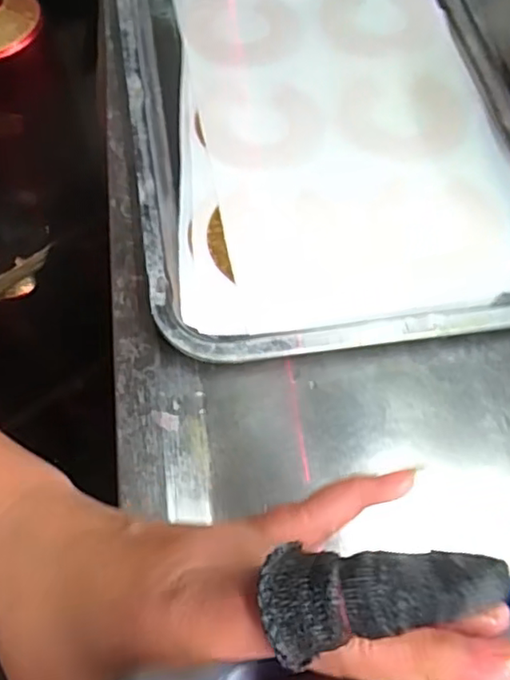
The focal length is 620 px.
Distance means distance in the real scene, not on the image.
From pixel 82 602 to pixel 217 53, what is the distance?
1.292ft

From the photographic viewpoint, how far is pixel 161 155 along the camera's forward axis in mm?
386

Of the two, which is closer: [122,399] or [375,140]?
[122,399]

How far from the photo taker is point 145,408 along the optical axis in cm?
31.4

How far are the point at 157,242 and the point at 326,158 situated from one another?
0.429 feet

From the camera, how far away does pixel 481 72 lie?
45.1 centimetres

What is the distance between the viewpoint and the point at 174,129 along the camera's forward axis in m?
0.405

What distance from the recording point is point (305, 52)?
457 mm

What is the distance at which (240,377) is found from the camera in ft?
1.078

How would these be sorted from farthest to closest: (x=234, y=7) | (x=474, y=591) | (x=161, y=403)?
(x=234, y=7) > (x=161, y=403) > (x=474, y=591)

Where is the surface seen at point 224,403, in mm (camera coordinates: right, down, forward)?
(-16, 34, 323)

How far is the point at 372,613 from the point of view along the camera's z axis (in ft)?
0.474

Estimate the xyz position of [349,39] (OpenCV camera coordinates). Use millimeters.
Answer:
(71, -224, 474)

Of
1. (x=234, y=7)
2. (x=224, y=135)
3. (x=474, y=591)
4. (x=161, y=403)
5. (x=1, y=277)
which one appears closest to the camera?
(x=474, y=591)

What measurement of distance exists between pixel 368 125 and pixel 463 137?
6.3cm

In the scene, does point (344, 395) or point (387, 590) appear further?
point (344, 395)

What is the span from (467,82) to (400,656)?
0.398 m

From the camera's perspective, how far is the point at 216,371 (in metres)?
0.327

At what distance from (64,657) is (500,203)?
1.145 feet

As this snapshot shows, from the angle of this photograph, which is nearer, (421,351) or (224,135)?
(421,351)

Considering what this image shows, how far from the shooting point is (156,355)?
324 mm

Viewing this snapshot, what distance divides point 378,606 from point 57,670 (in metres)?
0.094

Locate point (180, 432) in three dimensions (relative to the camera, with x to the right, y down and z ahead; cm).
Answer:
(-3.8, 4.7, 30.9)
